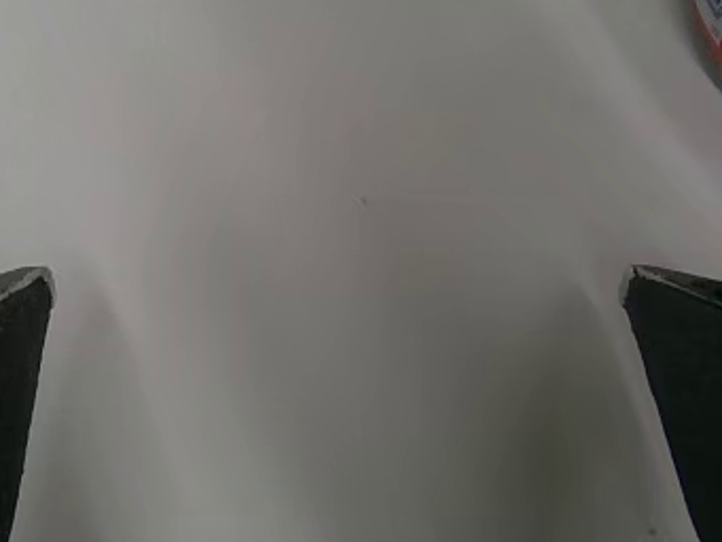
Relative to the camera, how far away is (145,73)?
0.13 metres

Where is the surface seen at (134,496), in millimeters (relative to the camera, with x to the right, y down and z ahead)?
(-30, 30, 112)

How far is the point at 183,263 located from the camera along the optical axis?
0.397 feet

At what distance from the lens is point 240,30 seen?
131mm

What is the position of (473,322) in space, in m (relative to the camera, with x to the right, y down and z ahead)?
(0.015, 0.007, 0.118)

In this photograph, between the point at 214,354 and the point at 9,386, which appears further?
the point at 214,354

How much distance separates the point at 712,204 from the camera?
0.405 ft

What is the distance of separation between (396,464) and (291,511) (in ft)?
0.05

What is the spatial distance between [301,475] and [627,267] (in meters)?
0.05

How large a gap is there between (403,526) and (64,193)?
6.8 cm

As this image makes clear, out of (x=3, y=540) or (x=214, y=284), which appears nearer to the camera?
(x=3, y=540)

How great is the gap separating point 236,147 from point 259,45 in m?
0.02

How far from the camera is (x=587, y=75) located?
0.13 meters

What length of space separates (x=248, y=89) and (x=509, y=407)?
6.1cm

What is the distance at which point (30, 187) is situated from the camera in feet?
0.41

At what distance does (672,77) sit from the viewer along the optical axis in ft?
0.42

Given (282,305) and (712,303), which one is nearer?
(712,303)

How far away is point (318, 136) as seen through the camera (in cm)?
12.7

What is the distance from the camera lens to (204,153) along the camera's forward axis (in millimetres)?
126

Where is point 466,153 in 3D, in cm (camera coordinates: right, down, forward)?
(1.5, -1.7, 12.5)

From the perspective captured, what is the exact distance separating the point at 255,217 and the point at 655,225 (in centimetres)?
5.7
